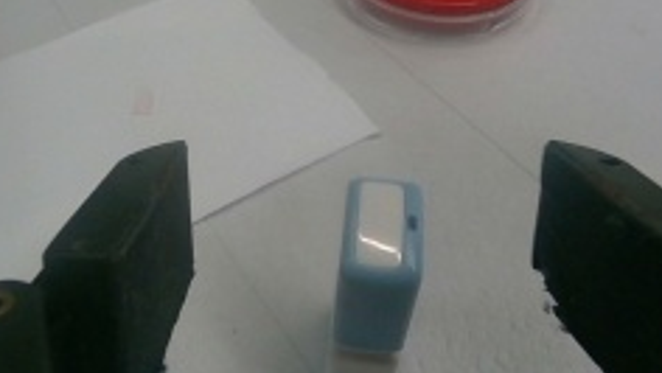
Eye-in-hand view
What distance separates point (371,110) from point (565,335) in meters? Just the number.
=> 0.093
What distance separates point (169,236) from point (46,158) in meters? Just the number.
=> 0.130
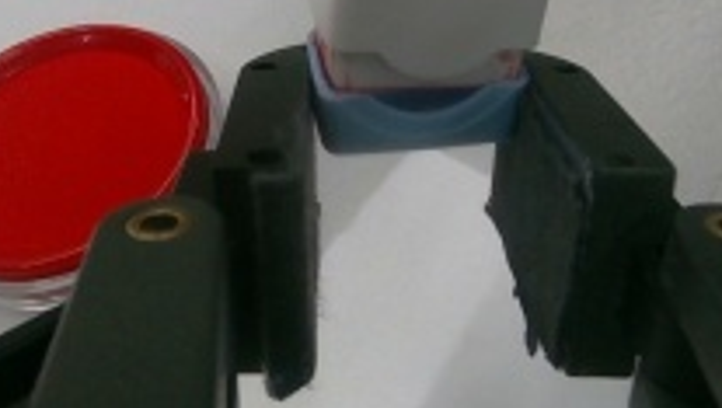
What distance separates point (343,367) from point (61,238) in meters? Just the number.
=> 0.070
What distance separates point (364,106) from the red dish at (61,151) in meters? Just the number.
=> 0.112
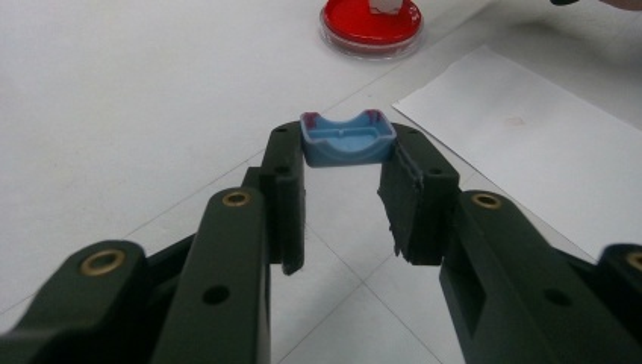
What distance separates point (557,232) from the white paper sheet at (545,143) in meters? Just the number.
=> 0.063
What distance separates point (473,29) from point (433,67) in meters? Just the number.
=> 0.067
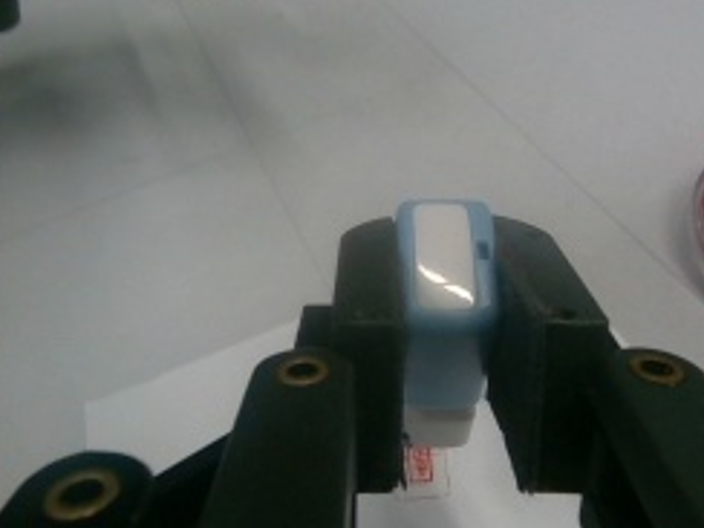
What distance separates point (252,139) from the blue self-inking stamp at (442,310) in meters? Just the number.
=> 0.195
What distance separates point (367,62) from point (142,38) in meters? Just the number.
=> 0.128
